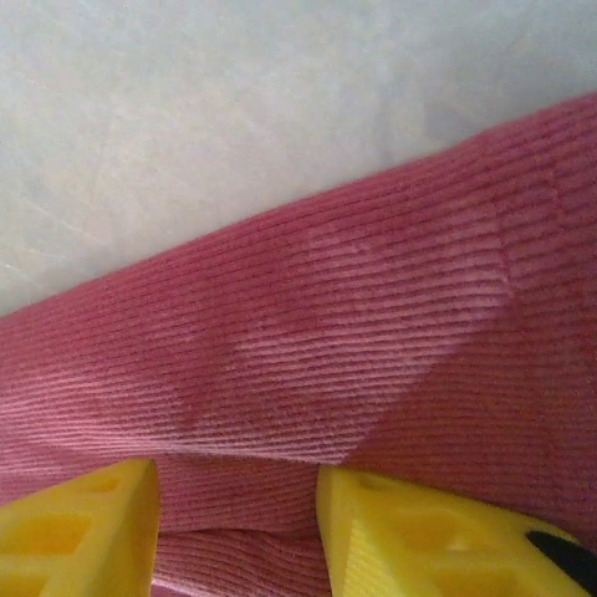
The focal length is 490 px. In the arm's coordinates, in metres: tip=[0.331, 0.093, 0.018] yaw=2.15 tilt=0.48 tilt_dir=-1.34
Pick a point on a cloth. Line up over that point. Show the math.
Cloth: pixel (421, 322)
Going straight down, the gripper lands at: (252, 466)
Gap right in the picture ≈ 0.029 m
Gap up in the picture ≈ 0.035 m
Picture right, in the arm's axes = (cos(yaw), sin(yaw)) = (cos(2.15), sin(2.15)) = (-0.547, 0.837)
Picture up, in the arm's axes = (-sin(yaw), cos(yaw)) = (-0.837, -0.547)
Move = gap right * picture right + gap up * picture up = 0.029 * (-0.547, 0.837) + 0.035 * (-0.837, -0.547) = (-0.045, 0.005) m
New position = tip + move = (0.331, 0.093) + (-0.045, 0.005) = (0.286, 0.098) m
Length of the move = sqrt((-0.045)^2 + 0.005^2) = 0.045 m
Lined up before the move (within 0.02 m)? 0.045 >= 0.02, so no
